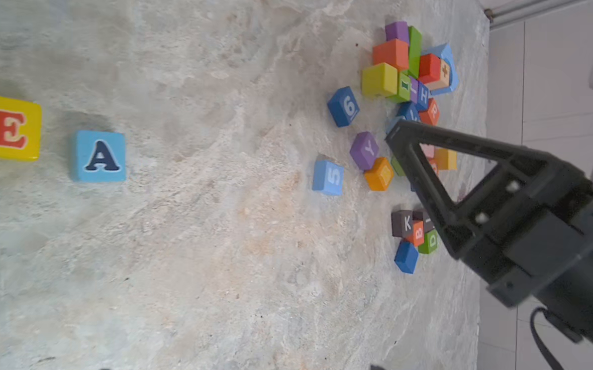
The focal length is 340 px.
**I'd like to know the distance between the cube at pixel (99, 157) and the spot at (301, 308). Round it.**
9 inches

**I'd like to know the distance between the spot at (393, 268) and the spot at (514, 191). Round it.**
11 inches

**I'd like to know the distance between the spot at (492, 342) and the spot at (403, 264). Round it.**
17 inches

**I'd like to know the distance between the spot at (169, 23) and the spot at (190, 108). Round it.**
2 inches

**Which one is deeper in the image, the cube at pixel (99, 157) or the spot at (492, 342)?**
the spot at (492, 342)

